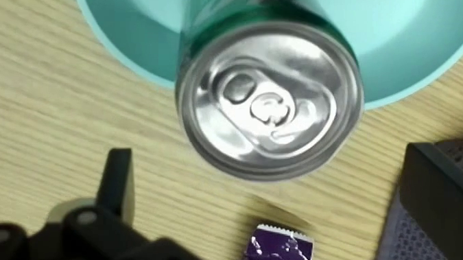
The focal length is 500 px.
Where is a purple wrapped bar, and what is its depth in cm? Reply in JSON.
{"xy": [277, 250], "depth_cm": 28.8}
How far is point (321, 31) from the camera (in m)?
0.138
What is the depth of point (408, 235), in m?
0.296
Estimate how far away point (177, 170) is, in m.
0.285
